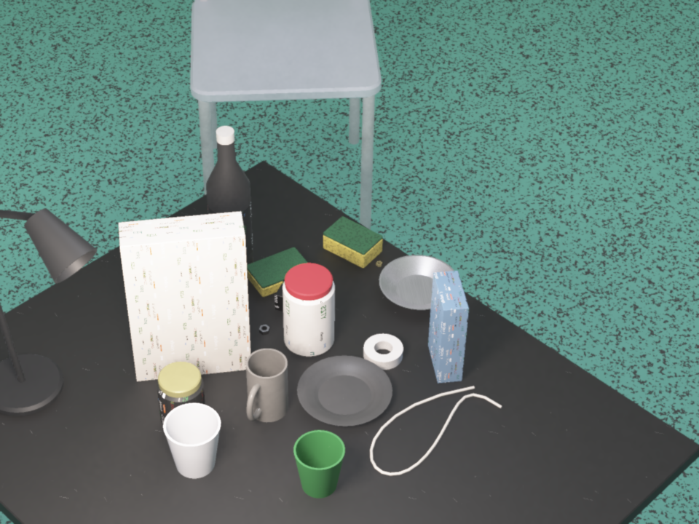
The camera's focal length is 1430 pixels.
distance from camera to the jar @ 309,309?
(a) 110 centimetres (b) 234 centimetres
(b)
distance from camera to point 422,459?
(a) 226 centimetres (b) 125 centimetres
(a)
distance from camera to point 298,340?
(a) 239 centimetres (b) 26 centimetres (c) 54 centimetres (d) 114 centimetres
(a)
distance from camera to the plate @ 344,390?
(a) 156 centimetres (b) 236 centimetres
(b)
